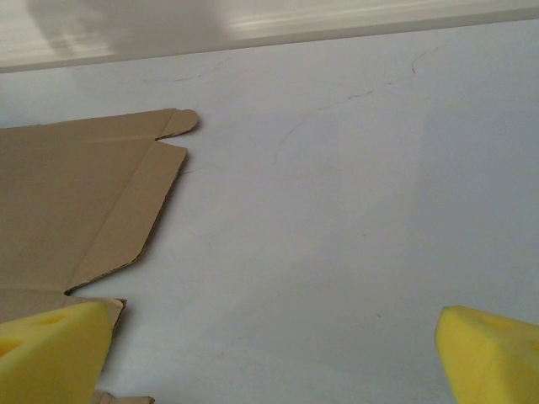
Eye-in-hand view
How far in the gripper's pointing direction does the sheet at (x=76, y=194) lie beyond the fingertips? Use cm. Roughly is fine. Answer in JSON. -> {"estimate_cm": 19}
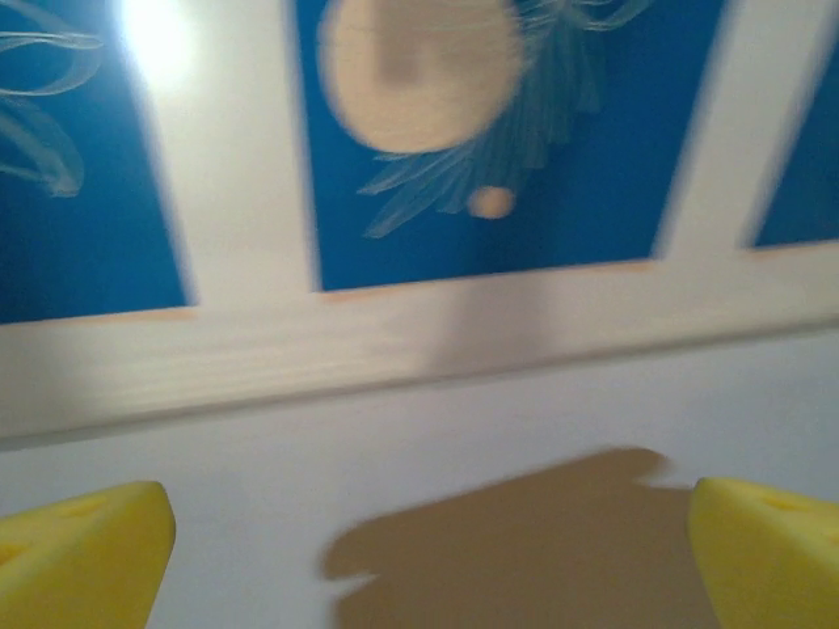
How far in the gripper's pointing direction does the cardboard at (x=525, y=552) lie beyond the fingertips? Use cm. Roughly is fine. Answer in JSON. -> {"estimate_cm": 24}
